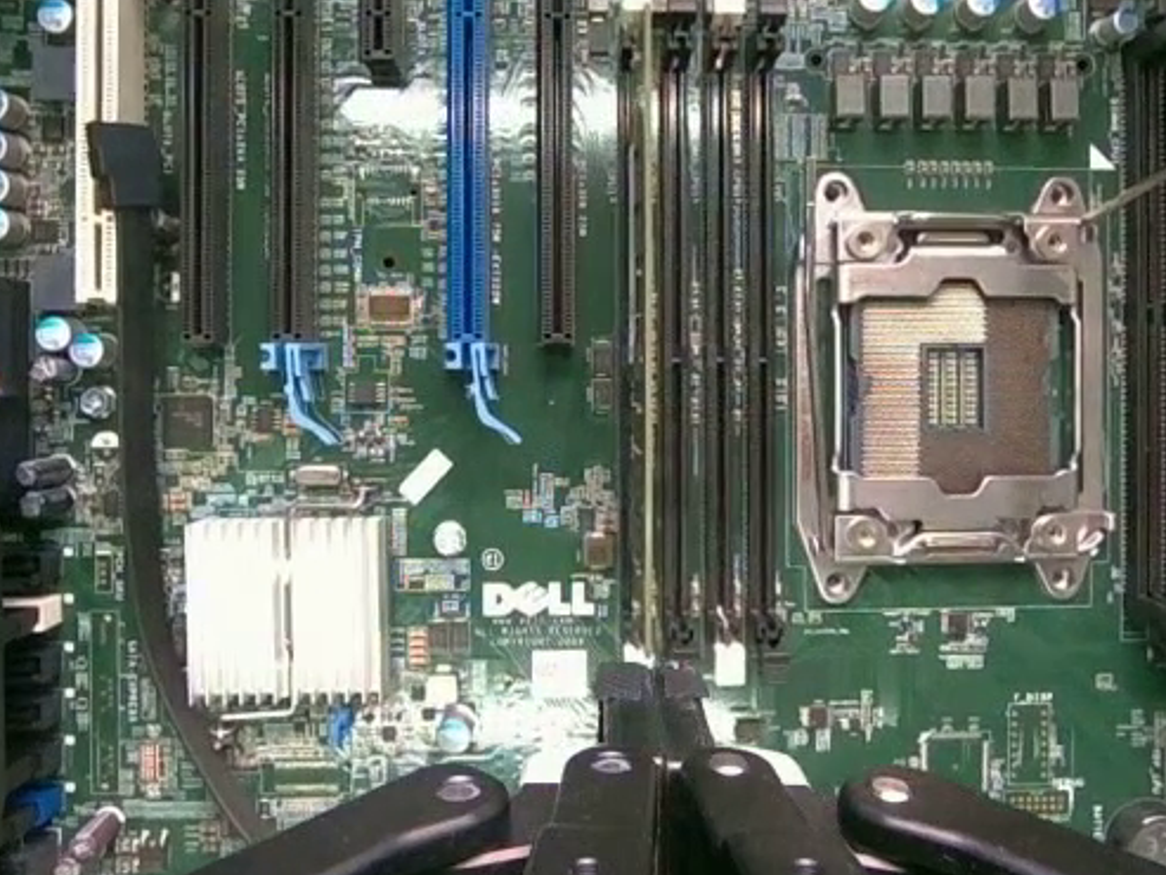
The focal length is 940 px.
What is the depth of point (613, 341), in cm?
22.2
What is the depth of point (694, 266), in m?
0.221
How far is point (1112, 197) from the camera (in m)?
0.227
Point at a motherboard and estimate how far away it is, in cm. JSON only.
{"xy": [653, 277], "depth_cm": 22.1}
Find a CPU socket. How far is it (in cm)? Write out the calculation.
Position in the image: (947, 329)
Edge pixels: (947, 213), (955, 563)
Apparent span = √((955 − 947)² + (563 − 213)²) = 350 px
Real span ≈ 8.4 cm
Depth = focal length × real span ÷ apparent span = 940 × 8.4 ÷ 350 = 22.6 cm
